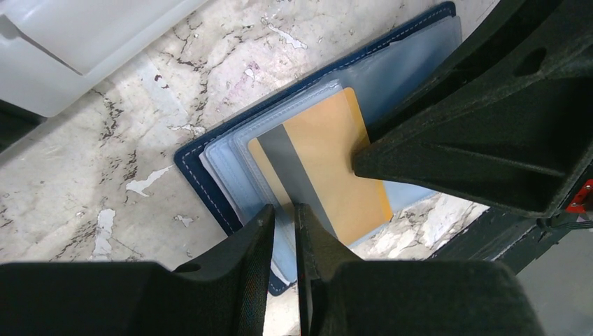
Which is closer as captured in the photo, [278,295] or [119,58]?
[119,58]

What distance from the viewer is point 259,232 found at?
10.1 centimetres

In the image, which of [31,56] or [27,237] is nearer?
[31,56]

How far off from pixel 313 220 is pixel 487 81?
0.255 ft

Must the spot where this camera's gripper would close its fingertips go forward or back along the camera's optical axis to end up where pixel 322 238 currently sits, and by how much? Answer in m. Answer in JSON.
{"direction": "back", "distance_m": 0.053}

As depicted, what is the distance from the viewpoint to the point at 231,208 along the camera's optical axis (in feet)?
0.476

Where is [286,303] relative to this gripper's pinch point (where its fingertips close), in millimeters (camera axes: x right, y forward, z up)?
(-1, 44, -65)

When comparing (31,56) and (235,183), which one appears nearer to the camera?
(31,56)

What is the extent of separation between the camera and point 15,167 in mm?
108

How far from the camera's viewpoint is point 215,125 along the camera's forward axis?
0.133m

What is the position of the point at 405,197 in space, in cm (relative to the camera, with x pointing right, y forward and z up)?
(6.4, 18.3, -1.6)

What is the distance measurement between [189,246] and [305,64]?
0.104 m

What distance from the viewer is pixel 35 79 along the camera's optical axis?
70mm

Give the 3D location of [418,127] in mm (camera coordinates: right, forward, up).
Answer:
(48, 123, 18)

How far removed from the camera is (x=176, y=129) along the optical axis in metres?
0.126

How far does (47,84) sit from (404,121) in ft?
0.395

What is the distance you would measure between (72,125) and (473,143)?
0.505ft

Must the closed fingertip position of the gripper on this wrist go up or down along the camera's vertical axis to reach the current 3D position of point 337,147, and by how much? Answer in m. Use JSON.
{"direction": "up", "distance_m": 0.030}

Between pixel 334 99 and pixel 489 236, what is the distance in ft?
0.738

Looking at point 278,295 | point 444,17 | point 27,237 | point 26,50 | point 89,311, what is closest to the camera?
point 89,311

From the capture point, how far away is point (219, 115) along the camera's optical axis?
13.2 centimetres

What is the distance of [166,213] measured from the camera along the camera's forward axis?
138 mm

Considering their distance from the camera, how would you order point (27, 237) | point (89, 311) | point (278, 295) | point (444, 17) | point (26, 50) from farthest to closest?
point (278, 295), point (444, 17), point (27, 237), point (26, 50), point (89, 311)

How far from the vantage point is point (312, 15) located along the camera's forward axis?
13.2 centimetres

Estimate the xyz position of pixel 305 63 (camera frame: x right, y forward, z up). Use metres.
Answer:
(0.003, 0.139, 0.050)

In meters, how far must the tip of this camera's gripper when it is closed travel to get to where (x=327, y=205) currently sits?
0.024
